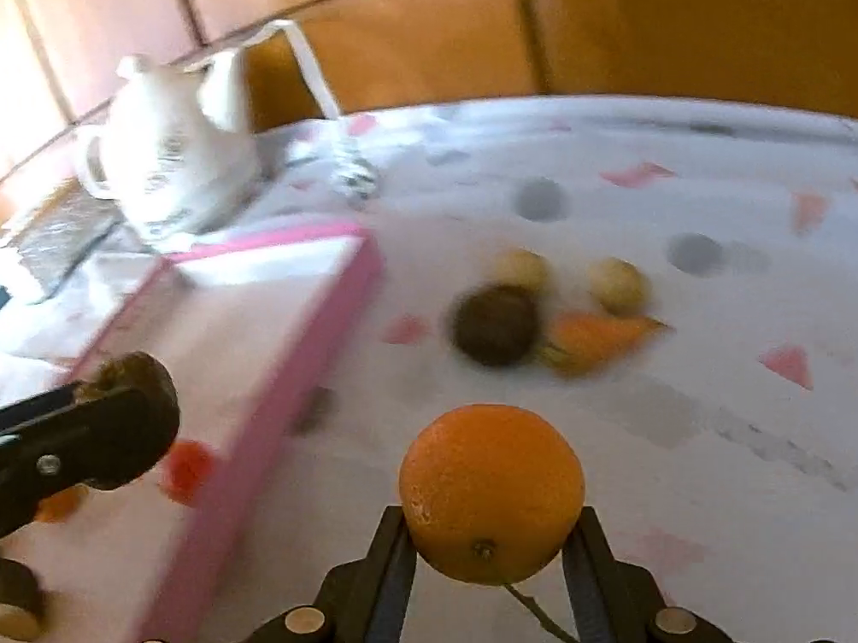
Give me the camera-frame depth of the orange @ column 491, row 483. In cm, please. Around 10.3 cm.
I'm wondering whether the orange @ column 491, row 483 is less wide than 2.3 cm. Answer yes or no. no
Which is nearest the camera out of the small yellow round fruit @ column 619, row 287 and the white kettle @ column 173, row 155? The small yellow round fruit is closer to the camera.
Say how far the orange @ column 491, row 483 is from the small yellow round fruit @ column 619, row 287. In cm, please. Approximately 15.9 cm.
